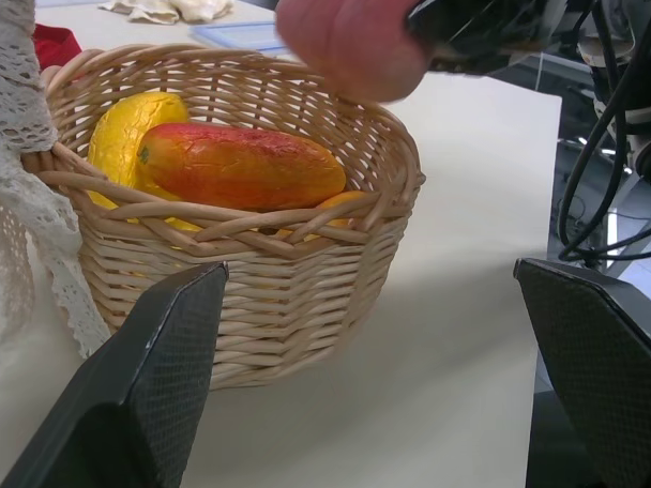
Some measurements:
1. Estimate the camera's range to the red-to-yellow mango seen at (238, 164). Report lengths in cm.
Somewhere near 21.0 cm.
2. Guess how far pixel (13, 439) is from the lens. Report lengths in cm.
17.5 cm, roughly.
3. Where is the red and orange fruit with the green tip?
in the wicker basket
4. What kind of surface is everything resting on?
a white tabletop
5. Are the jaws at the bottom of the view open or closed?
open
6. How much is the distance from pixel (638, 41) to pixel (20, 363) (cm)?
roughly 35.7 cm
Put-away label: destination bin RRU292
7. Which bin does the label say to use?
RRU292
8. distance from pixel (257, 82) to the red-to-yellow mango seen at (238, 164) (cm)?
Just about 10.4 cm.
